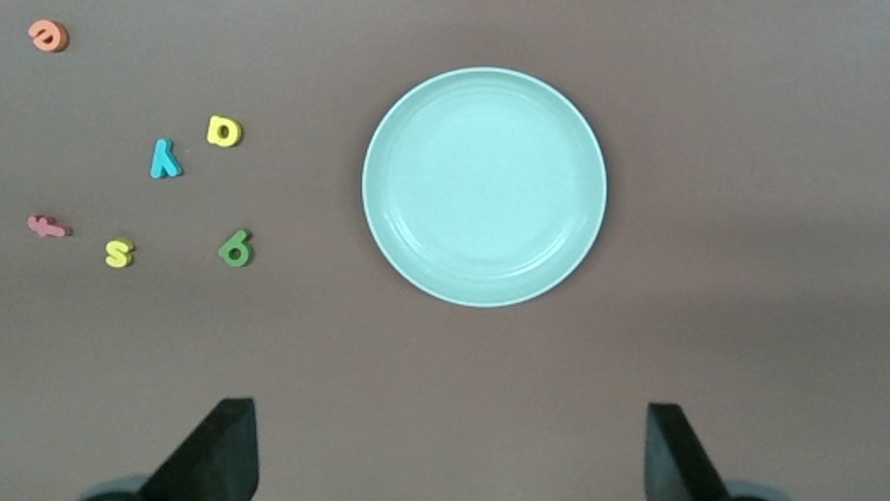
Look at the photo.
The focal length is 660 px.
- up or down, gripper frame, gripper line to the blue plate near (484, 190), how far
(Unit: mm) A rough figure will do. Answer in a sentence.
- On the wrist cam picture, the blue plate near (484, 190) is away from where the fingers aim, vertically, by 2 millimeters up.
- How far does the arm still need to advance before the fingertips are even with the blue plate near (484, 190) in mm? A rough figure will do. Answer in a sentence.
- Along where the gripper points, the separation between its tips and the blue plate near (484, 190) is 399 millimeters.
